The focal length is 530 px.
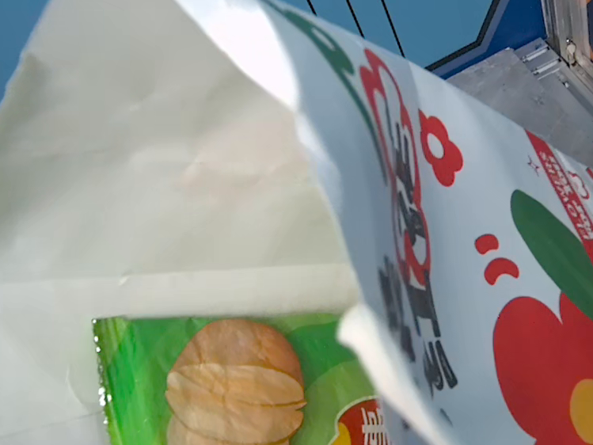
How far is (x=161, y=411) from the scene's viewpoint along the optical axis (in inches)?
6.51

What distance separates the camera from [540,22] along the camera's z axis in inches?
24.90

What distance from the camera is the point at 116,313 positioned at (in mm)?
188

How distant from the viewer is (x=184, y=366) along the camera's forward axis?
0.17 m
